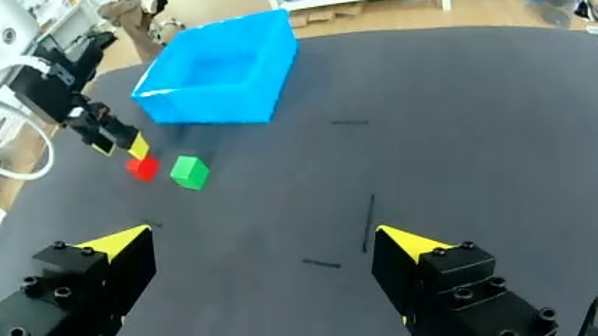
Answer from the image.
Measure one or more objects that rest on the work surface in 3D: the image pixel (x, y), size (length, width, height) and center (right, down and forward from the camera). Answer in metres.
1. green cube: [190, 173], [0.033, 0.033, 0.028], [-0.132, 0.012, 0.359] m

